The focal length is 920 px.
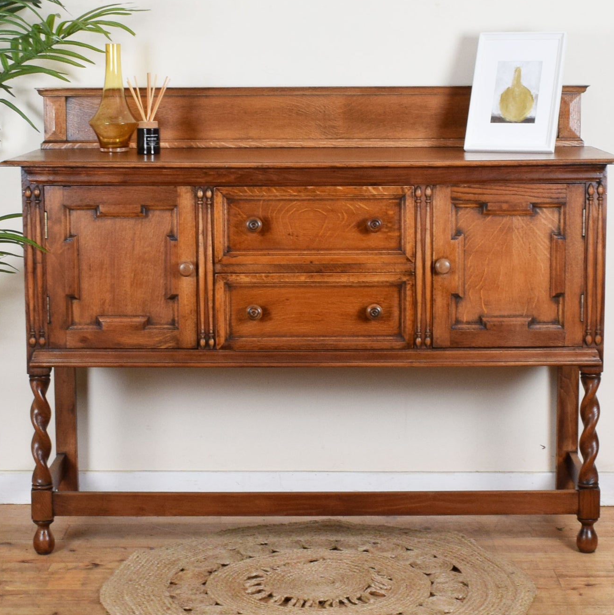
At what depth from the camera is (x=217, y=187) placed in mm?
2463

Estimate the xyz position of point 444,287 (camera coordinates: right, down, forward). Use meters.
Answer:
(0.37, -0.06, 2.48)

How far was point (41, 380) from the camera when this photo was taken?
2.60m

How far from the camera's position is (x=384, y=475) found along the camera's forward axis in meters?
3.08

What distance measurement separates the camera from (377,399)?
10.0ft

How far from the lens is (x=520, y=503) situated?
264 cm

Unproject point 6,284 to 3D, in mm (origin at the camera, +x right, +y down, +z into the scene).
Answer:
(-982, -76, 3027)

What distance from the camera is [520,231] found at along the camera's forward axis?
2464 millimetres

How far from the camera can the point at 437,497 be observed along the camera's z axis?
2.65m

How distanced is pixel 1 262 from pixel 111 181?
1.69 feet

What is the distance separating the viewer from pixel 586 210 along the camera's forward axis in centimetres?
245

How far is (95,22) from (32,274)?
31.1 inches

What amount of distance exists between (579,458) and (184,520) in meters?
1.29

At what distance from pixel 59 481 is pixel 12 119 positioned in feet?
3.81

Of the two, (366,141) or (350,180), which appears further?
(366,141)

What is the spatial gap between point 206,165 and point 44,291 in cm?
56

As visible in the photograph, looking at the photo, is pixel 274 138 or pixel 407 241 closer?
pixel 407 241

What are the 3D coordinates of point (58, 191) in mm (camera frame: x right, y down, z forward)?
(-662, -310, 2467)

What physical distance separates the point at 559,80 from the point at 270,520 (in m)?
1.62

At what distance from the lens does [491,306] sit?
2.49 metres
